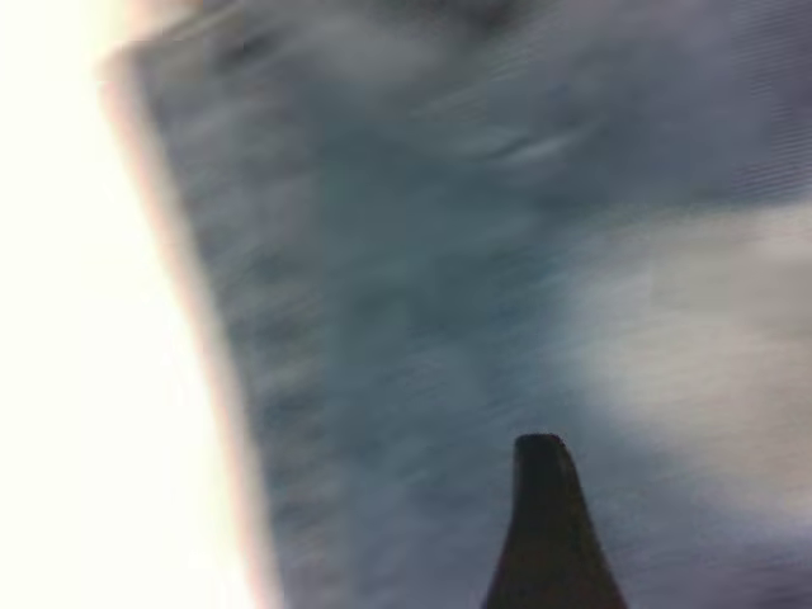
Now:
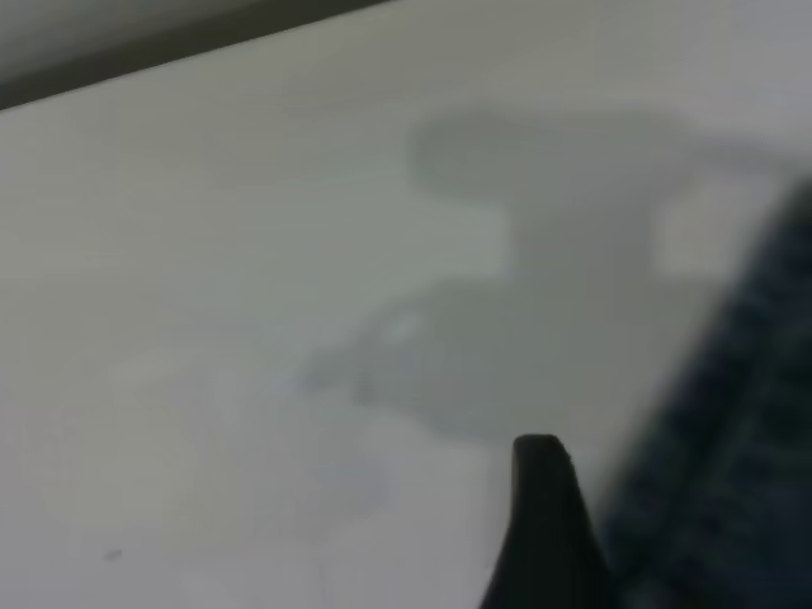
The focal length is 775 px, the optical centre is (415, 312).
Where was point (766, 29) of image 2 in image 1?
out of view
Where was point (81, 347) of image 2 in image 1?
out of view
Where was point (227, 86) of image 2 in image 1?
out of view
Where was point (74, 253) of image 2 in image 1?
out of view
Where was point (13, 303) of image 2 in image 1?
out of view
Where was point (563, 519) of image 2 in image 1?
on the gripper
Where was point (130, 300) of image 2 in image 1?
out of view
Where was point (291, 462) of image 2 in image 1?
out of view
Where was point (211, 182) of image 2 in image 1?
out of view
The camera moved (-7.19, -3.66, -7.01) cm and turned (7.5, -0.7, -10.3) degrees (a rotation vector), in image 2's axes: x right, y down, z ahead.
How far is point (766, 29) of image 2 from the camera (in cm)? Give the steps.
Same point in image 1: out of view, so can't triangulate
Estimated depth ≈ 26.3 cm
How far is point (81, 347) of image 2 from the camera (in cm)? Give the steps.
Same point in image 1: out of view, so can't triangulate
Estimated depth ≈ 29.0 cm
